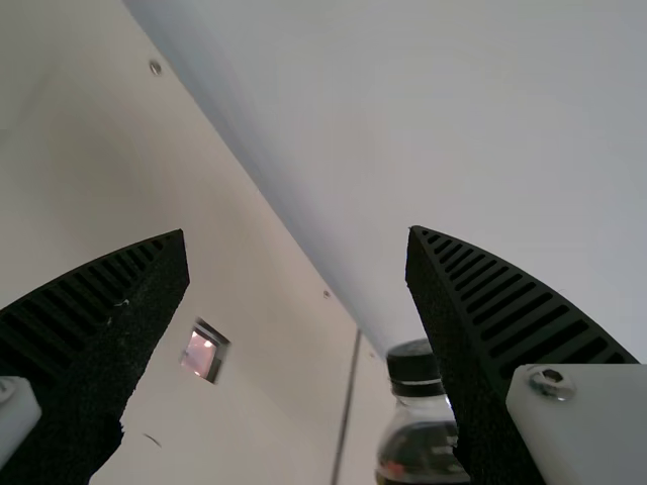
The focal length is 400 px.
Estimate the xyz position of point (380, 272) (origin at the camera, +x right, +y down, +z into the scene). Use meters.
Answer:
(0.103, 0.066, 0.718)

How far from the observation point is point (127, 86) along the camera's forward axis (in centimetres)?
38.4

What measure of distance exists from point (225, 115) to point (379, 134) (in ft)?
0.691

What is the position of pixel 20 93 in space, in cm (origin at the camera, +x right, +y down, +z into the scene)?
(-23.0, -10.8, 29.7)

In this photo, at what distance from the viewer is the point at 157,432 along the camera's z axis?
0.369 metres

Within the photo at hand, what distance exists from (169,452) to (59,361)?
1.206 ft

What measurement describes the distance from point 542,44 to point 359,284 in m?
0.485

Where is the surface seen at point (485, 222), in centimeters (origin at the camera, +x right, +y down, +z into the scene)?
(23.7, -1.9, 57.4)

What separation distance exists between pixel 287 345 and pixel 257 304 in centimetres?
9.5

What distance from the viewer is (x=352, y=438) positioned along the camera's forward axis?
0.741 meters

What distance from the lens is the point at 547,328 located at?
0.083 metres

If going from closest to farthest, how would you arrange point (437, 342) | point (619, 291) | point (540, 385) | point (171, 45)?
point (540, 385) → point (437, 342) → point (171, 45) → point (619, 291)

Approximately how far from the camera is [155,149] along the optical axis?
15.96 inches

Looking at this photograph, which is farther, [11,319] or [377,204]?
[377,204]

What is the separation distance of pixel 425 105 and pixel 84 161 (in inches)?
14.49

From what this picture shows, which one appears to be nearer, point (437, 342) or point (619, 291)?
point (437, 342)

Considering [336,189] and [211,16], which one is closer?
[211,16]

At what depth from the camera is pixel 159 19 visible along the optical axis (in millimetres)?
452

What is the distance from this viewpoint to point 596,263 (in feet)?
1.848

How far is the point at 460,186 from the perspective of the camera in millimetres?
546

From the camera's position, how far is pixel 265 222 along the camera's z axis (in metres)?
0.571

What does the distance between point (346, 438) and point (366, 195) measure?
449 millimetres

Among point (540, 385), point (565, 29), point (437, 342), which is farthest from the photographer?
point (565, 29)
